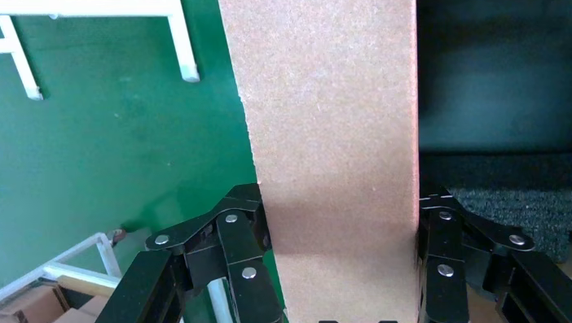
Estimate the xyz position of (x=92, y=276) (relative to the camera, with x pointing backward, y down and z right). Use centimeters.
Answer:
(-147.2, 46.4, -77.7)

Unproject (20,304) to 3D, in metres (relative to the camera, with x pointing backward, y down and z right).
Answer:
(-1.446, 0.561, -1.033)

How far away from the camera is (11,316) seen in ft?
4.576

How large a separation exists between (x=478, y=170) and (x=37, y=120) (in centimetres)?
237.2

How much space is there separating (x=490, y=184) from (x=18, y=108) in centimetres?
250.2

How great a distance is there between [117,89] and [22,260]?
7.372ft

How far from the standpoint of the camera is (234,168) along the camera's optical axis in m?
1.590

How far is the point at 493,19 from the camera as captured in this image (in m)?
0.337

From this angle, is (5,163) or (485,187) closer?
(485,187)

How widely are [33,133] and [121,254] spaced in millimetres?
887

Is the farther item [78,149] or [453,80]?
[78,149]

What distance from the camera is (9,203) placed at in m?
2.707

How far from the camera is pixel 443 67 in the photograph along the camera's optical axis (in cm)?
37.6

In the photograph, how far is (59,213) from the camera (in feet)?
8.046

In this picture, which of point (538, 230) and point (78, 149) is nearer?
point (538, 230)

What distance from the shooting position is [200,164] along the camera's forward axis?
1.673 meters

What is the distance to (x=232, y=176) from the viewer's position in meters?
1.616

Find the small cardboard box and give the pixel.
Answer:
(331, 126)
